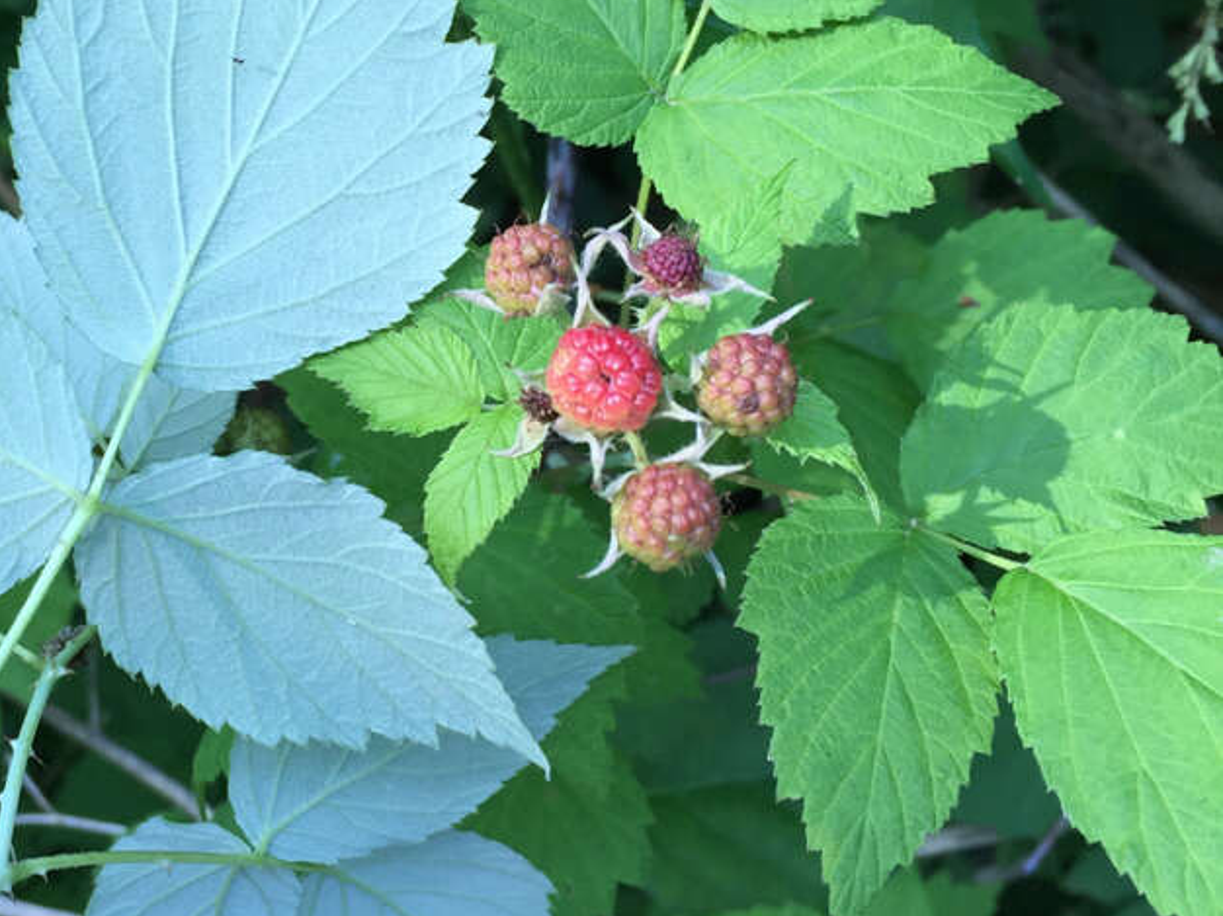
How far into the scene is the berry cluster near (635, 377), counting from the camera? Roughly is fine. 296 mm
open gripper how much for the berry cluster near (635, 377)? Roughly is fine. 40 mm
